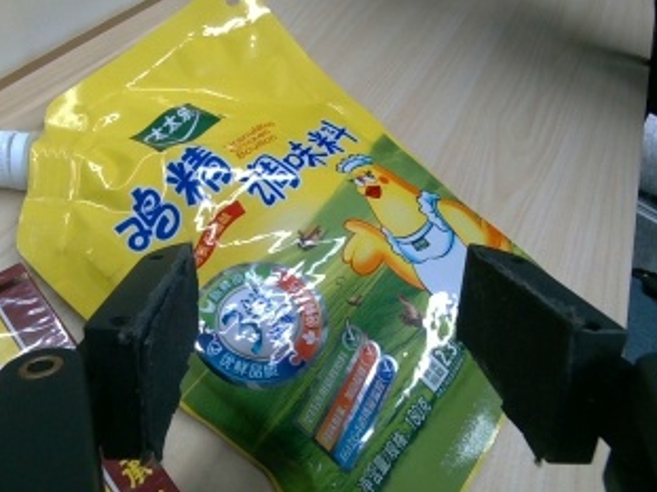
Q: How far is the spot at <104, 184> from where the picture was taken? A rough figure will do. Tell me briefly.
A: Roughly 16 cm.
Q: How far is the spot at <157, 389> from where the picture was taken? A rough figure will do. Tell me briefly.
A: Roughly 7 cm.
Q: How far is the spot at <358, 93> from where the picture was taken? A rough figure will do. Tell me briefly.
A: Roughly 25 cm.
